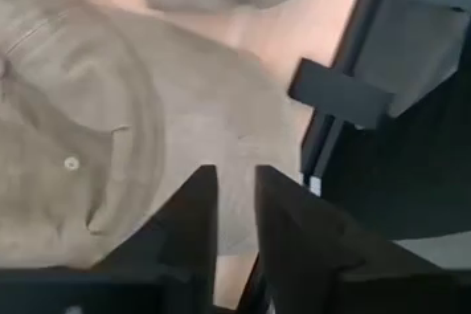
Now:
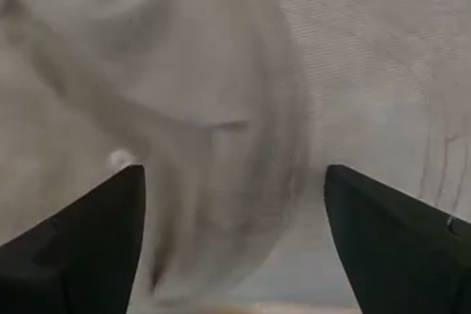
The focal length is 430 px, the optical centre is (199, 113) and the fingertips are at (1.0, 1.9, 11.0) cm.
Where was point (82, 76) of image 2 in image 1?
[48, 114]
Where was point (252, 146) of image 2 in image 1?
[132, 138]
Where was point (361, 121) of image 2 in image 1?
[192, 129]
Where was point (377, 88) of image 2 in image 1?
[203, 117]
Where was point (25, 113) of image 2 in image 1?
[13, 140]
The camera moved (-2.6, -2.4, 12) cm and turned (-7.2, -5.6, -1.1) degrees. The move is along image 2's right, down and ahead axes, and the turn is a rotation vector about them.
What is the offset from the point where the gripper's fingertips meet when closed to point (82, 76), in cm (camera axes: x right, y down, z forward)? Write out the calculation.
In image 1: (48, 114)
Lens distortion: small, but the shift is too small to rely on once the turn is undone
Depth ~ 14.7 cm
Right of the camera = (x - centre x) * depth / focal length = (82 - 199) * 14.7 / 430 = -4.0 cm
Down from the camera = (y - centre y) * depth / focal length = (76 - 113) * 14.7 / 430 = -1.3 cm
From the fingertips = (right, down, depth) - fingertips = (-4.0, -1.3, 14.7) - (1.0, 1.9, 11.0) = (-5.0, -3.2, 3.7) cm
Between the fingers? no
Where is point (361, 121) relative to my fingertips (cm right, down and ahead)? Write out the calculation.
In image 1: (192, 129)
Lens distortion: small
Corrected for the turn = (192, 129) rotated by (7.2, 5.6, 1.1) degrees = (234, 75)
Shift in x = 234 - 361 = -127 px
Pixels from centre = 234 - 199 = 35 px
Depth = (focal length * move right - pixels from centre * move ahead) / shift = (430 * (-2.6) - 35 * 12) / (-127) = (-1118 - 420) / (-127) = -1538 / (-127) = 12.1 cm
Right of the camera = (x - centre x) * depth / focal length = (361 - 199) * 12.1 / 430 = 4.6 cm
Down from the camera = (y - centre y) * depth / focal length = (121 - 113) * 12.1 / 430 = 0.2 cm
From the fingertips = (right, down, depth) - fingertips = (4.6, 0.2, 12.1) - (1.0, 1.9, 11.0) = (3.6, -1.7, 1.1) cm
Between the fingers? no
